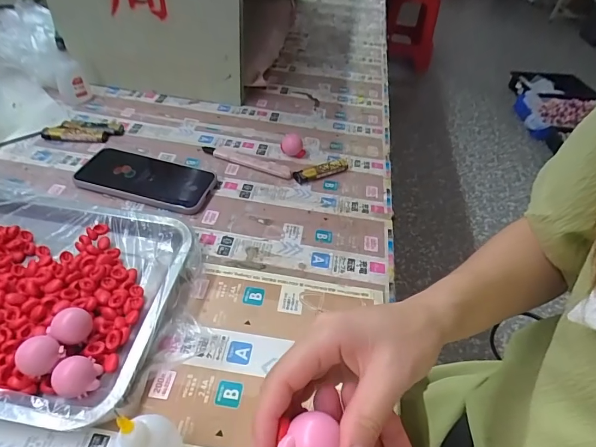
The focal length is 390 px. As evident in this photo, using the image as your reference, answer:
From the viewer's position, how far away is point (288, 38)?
925 mm

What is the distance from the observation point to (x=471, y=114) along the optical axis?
2.293m

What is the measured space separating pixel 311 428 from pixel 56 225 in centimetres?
37.5

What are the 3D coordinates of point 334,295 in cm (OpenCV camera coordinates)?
(3.7, 7.3, 39.1)

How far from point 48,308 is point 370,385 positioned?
29.8 cm

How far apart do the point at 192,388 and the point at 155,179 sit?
26.9cm

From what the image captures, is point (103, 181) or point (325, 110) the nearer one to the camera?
point (103, 181)

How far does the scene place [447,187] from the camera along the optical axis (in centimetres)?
180.7

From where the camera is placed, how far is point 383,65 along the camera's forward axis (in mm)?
821

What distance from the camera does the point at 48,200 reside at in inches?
16.69

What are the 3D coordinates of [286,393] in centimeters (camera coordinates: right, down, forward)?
(-0.5, 8.2, 18.5)

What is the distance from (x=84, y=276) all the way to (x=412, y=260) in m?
1.239

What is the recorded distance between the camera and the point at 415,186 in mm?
1755

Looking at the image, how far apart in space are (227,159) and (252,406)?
1.098ft

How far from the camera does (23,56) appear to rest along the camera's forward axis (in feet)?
2.018

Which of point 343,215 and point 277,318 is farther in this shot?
point 343,215

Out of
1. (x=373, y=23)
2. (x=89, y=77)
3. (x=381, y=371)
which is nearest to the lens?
(x=381, y=371)

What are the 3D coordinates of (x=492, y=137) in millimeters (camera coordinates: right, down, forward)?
(1076, -476, 2142)

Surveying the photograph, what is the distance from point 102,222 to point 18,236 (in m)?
0.083

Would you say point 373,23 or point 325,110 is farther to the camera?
point 373,23

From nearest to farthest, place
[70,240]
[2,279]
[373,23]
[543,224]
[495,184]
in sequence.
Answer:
[543,224] → [2,279] → [70,240] → [373,23] → [495,184]

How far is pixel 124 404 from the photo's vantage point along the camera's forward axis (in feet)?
0.952

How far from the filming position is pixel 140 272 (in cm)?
38.8
